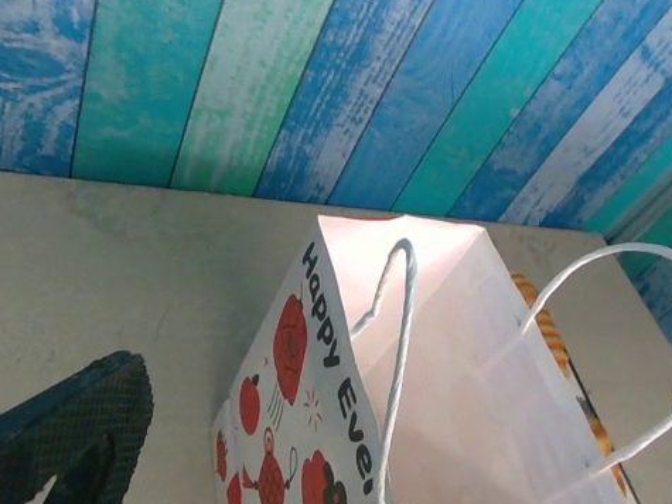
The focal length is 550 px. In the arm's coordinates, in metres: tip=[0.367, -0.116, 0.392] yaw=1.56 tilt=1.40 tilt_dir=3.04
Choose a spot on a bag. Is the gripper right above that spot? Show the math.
Bag: at (450, 411)
Spot straight below the gripper: below the image
Error right in the image ≈ 0.126 m
Error up in the image ≈ 0.126 m
Image right, in the arm's axes = (cos(yaw), sin(yaw)) = (cos(1.56), sin(1.56)) = (0.011, 1.000)
Image up, in the arm's axes = (-sin(yaw), cos(yaw)) = (-1.000, 0.011)
Move = error right × image right + error up × image up = 0.126 × (0.011, 1.000) + 0.126 × (-1.000, 0.011) = (-0.125, 0.127) m
Goal = tip + move = (0.367, -0.116) + (-0.125, 0.127) = (0.242, 0.011) m
Distance to move = √((-0.125)² + 0.127²) = 0.178 m
Lined up (within 0.02 m)? 0.178 ≥ 0.02, so no
